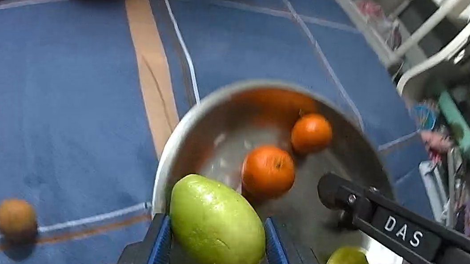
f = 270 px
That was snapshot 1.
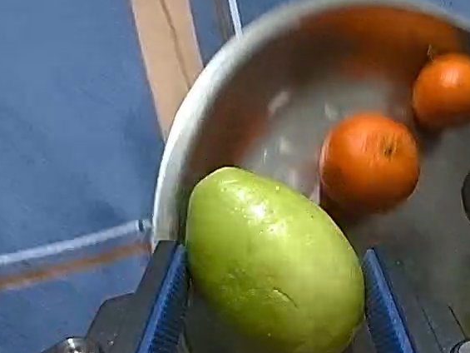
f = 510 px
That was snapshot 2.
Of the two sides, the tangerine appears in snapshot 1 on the right.
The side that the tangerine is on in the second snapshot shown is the right.
